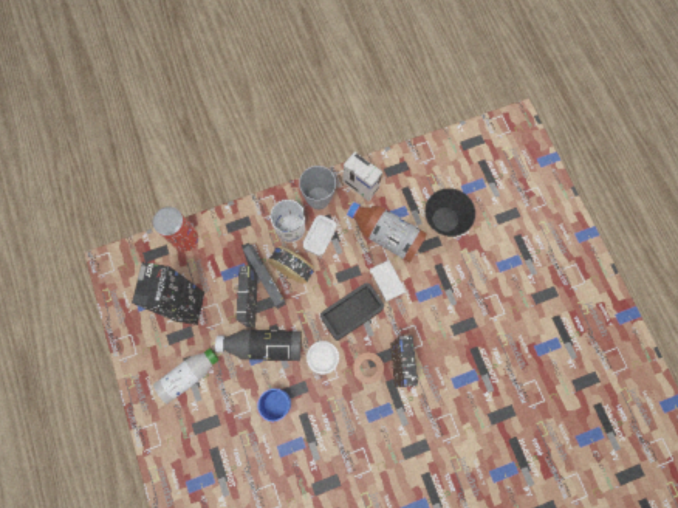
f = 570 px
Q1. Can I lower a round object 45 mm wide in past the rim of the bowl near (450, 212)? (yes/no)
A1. yes

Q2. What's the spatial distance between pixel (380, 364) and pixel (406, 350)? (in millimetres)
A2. 137 mm

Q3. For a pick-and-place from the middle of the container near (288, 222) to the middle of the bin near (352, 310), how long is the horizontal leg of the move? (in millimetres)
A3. 206 mm

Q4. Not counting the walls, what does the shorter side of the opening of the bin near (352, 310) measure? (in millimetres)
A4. 47 mm

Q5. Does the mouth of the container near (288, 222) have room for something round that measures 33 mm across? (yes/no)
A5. yes

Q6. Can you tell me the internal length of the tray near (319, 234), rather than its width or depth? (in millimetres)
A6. 62 mm

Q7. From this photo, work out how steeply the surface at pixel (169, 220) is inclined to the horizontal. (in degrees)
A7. 1 deg

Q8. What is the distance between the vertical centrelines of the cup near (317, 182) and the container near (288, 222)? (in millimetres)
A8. 84 mm

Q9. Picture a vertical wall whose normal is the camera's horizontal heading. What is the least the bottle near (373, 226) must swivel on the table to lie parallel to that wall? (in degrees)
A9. 32 deg

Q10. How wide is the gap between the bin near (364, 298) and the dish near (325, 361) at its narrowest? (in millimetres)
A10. 11 mm

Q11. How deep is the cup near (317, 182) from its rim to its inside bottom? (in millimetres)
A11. 87 mm

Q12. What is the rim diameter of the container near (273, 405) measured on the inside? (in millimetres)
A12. 49 mm

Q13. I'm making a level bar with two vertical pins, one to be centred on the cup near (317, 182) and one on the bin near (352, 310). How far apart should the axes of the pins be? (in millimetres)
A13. 240 mm

